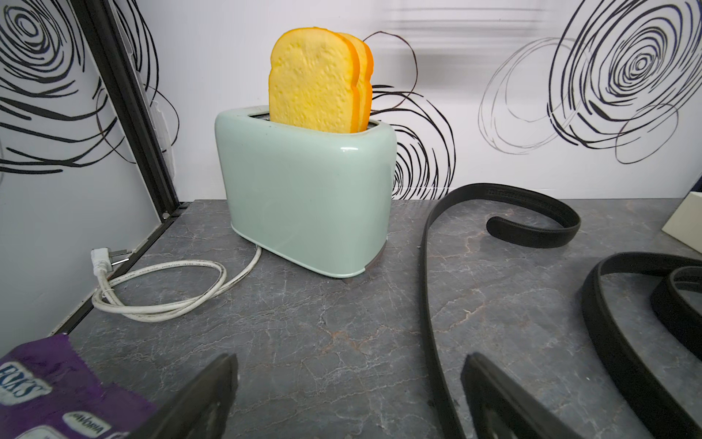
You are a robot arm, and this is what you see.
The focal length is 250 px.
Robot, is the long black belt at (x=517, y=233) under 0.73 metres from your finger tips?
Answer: yes
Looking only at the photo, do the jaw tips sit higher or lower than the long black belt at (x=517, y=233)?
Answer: lower
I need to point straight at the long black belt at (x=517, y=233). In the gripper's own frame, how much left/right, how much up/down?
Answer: right 0.257 metres / down 0.095 metres
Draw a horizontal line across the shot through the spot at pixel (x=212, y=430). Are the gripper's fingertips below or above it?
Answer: above
